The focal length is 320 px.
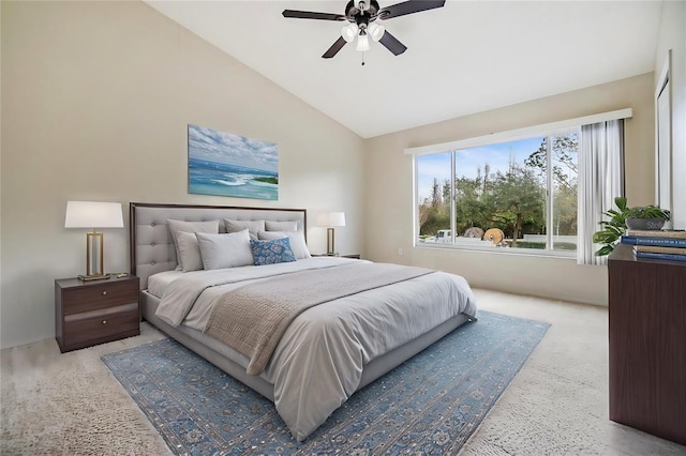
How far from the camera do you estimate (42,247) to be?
9.12 feet

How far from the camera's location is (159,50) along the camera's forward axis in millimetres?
3422

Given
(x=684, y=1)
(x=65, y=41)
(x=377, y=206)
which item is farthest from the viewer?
(x=377, y=206)

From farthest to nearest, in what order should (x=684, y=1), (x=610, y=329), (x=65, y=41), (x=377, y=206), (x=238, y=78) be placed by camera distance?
(x=377, y=206) > (x=238, y=78) > (x=65, y=41) > (x=684, y=1) > (x=610, y=329)

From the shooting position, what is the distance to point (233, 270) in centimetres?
309

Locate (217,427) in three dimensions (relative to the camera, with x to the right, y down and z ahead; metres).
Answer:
(-0.64, 1.01, 1.60)

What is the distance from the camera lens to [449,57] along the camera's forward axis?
355 cm

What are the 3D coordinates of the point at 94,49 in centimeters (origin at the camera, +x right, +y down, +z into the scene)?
(-237, -170, 302)

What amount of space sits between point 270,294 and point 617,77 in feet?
14.4

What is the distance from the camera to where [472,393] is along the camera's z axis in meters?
1.91

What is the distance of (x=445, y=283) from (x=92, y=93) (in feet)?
12.2

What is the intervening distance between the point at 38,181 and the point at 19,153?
25 centimetres

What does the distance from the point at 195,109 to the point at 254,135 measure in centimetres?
79

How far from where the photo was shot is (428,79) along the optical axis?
13.1 feet

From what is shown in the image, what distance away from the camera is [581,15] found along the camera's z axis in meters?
2.80

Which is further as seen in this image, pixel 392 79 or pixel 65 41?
pixel 392 79

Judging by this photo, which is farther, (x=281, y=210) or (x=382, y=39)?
(x=281, y=210)

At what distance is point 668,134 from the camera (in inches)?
98.0

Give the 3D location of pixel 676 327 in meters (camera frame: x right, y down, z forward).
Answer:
(1.53, 0.45, 1.45)

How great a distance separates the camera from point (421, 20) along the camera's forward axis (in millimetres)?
3111

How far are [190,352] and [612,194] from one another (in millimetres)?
4579

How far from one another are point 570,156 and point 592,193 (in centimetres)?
60
